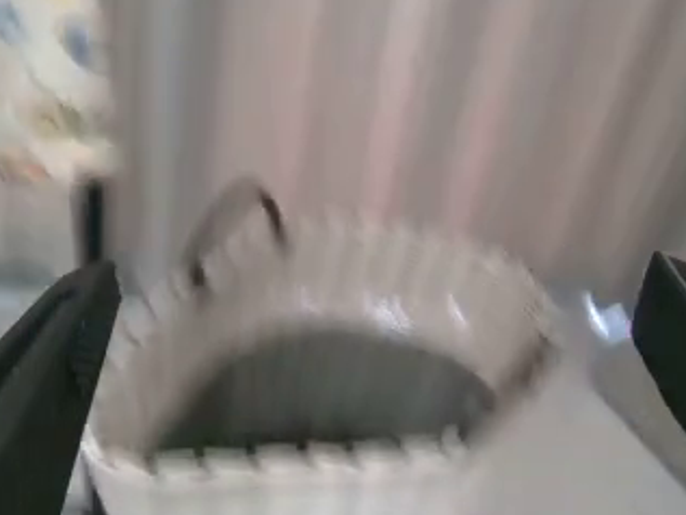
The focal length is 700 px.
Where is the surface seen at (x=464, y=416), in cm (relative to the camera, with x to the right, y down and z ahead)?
(15.4, 20.4, 88.5)

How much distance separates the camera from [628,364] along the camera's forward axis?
54.24 inches

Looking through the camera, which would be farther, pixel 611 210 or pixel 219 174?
pixel 611 210

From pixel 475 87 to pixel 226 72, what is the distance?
48.5 centimetres

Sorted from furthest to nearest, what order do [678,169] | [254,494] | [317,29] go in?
1. [678,169]
2. [317,29]
3. [254,494]

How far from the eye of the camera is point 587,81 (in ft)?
4.768

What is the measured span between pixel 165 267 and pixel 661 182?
3.642 ft

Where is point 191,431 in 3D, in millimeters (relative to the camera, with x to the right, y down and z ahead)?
(-156, 180, 708)

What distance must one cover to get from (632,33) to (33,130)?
1267mm

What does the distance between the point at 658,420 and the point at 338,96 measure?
848 mm

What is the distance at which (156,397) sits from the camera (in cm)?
61.2

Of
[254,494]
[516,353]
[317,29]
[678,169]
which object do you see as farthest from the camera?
[678,169]

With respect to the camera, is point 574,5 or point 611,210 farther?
point 611,210

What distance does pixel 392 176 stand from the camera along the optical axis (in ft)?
4.760

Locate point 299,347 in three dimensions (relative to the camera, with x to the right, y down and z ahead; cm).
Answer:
(-5.4, 11.3, 86.7)

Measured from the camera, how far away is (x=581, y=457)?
123.8 centimetres

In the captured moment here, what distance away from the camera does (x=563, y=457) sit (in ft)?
4.029

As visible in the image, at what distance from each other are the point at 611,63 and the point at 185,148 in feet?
2.852

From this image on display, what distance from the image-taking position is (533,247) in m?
1.606

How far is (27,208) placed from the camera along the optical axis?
1347 mm

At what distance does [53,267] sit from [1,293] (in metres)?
0.110

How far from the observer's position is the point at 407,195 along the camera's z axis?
1.477 m

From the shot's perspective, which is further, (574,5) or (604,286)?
(604,286)
